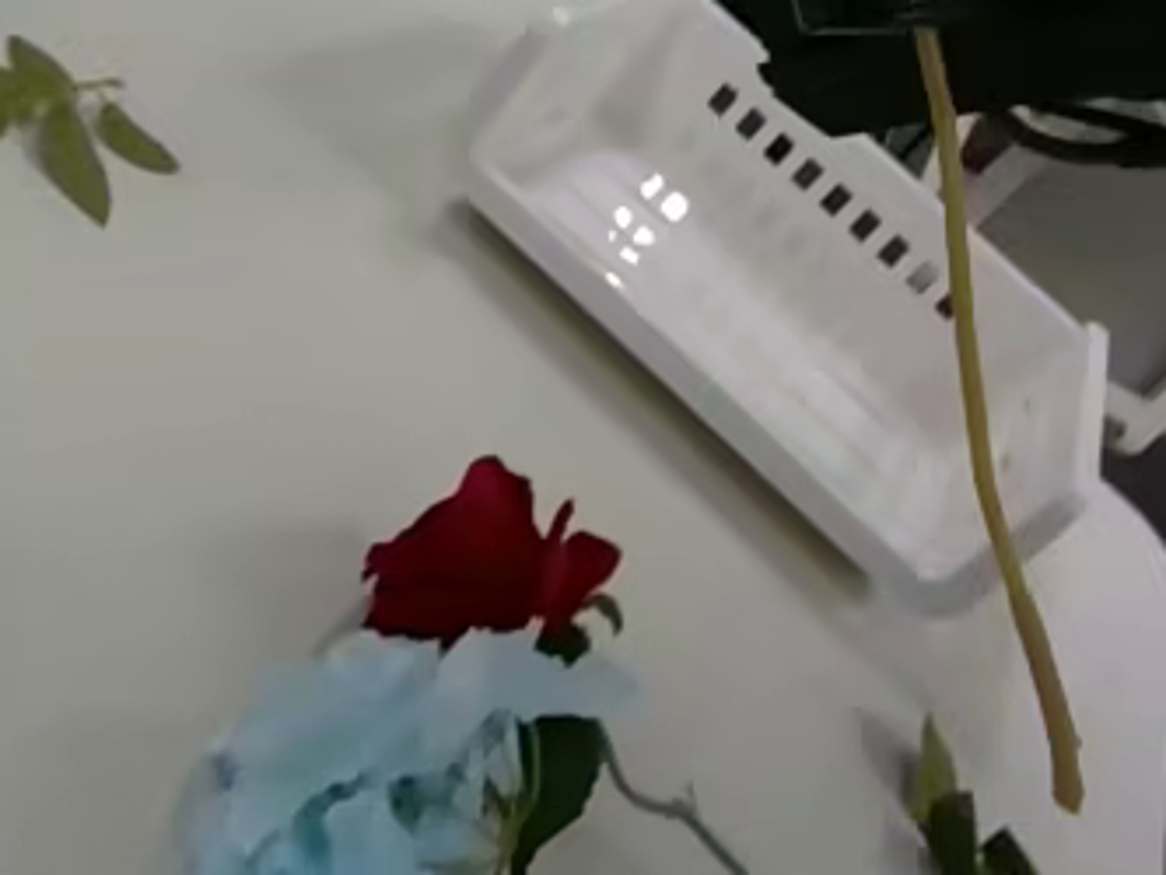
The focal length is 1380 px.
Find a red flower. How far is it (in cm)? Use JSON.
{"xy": [484, 551], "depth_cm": 47.3}
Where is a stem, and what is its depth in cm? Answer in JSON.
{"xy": [691, 813], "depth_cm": 51.9}
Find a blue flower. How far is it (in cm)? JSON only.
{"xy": [323, 862], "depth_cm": 35.6}
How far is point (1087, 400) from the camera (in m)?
0.75
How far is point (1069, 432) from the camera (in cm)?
72.9
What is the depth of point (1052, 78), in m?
0.26
